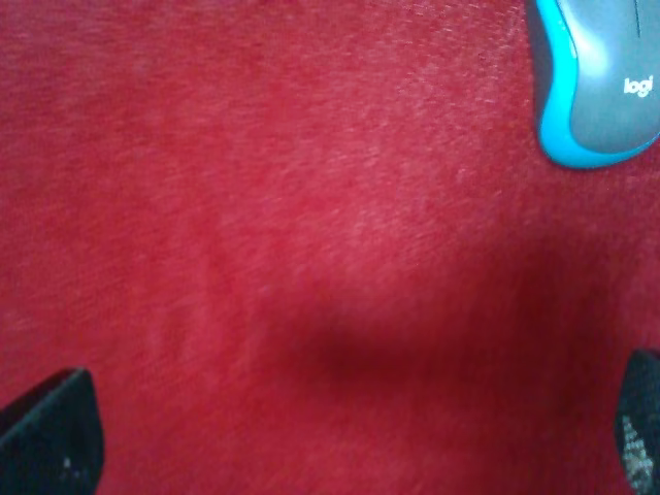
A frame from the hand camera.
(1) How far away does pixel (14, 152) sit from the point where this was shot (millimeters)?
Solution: 231 millimeters
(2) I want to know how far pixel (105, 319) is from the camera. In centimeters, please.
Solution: 25.1 centimeters
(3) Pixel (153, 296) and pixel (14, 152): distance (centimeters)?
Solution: 7.3 centimeters
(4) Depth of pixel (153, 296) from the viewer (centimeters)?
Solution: 25.2 centimeters
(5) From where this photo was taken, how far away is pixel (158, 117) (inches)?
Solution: 9.3 inches
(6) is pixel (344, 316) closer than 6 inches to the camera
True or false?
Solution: false
